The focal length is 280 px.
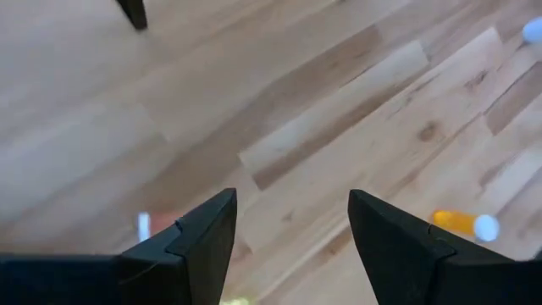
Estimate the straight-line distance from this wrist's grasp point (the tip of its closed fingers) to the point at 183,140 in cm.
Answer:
18.1

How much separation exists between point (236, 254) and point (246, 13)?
245 mm

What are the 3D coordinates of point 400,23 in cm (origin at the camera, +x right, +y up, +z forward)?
(16.2, 16.6, 34.4)

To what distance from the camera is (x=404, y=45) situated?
0.344m

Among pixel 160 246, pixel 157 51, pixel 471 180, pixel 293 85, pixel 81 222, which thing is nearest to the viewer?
pixel 160 246

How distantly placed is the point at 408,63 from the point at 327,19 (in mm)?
121

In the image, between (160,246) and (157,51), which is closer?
(160,246)

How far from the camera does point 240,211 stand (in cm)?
27.4

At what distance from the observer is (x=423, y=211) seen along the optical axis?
0.343 m

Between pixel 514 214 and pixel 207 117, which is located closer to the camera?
pixel 207 117

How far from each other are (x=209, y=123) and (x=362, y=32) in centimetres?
21.2

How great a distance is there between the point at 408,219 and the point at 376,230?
0.035 feet

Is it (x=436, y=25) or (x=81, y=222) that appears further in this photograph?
(x=436, y=25)

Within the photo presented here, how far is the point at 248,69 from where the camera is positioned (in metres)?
0.282

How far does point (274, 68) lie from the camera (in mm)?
290

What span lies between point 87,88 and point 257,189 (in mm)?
179

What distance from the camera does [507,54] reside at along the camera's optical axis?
1.330ft

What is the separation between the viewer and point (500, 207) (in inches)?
15.11

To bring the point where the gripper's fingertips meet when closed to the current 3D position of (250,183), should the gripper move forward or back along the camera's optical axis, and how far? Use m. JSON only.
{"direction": "forward", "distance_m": 0.169}

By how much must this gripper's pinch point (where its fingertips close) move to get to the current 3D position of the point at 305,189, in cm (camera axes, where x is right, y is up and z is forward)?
(2.5, -1.8, 18.6)

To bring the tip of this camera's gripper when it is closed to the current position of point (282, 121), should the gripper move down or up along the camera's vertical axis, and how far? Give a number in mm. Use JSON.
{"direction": "up", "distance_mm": 54}

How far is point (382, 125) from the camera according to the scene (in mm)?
329

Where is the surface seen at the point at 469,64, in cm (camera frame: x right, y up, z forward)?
(27.5, 12.6, 37.9)

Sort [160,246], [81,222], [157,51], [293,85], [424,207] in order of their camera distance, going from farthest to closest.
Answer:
[424,207]
[293,85]
[157,51]
[81,222]
[160,246]

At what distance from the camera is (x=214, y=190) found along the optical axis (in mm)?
267

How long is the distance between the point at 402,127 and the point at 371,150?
0.180ft

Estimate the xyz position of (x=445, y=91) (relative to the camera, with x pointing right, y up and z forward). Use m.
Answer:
(0.231, 0.085, 0.362)
